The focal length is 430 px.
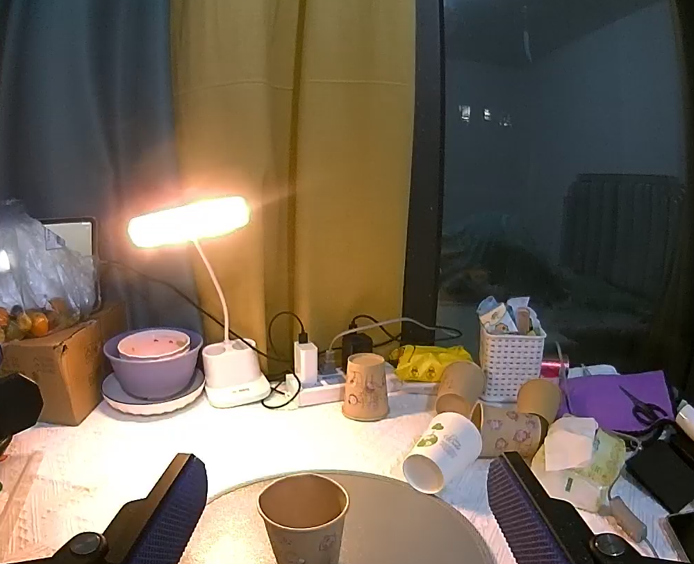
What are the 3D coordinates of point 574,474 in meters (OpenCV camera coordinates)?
(0.244, 0.197, 0.374)

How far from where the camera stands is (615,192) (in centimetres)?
88.0

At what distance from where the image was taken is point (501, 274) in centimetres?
84.3

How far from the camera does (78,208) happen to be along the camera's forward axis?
656mm

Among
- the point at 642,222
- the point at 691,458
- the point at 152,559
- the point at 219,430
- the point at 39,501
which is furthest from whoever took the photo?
the point at 642,222

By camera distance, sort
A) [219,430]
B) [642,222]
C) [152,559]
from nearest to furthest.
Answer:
[152,559] → [219,430] → [642,222]

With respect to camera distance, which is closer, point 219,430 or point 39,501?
point 39,501

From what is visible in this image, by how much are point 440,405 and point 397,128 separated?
413 millimetres

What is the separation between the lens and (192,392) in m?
0.60

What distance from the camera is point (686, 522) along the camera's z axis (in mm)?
297

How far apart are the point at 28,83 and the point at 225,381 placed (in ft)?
2.17

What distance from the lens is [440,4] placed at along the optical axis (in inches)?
25.67

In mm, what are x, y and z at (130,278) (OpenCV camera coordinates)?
(-393, -16, 710)

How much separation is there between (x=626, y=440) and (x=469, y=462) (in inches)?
9.20

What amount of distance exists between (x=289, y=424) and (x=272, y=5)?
0.64m

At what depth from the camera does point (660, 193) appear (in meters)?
0.92

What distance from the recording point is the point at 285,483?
1.076 ft

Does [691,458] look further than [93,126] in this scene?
No

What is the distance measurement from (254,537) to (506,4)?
103.9 centimetres

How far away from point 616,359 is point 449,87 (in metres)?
0.80

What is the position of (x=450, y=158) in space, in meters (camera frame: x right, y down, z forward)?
(0.193, -0.238, 0.772)

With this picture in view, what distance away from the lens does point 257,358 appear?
694 millimetres

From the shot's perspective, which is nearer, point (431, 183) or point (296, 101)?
point (296, 101)
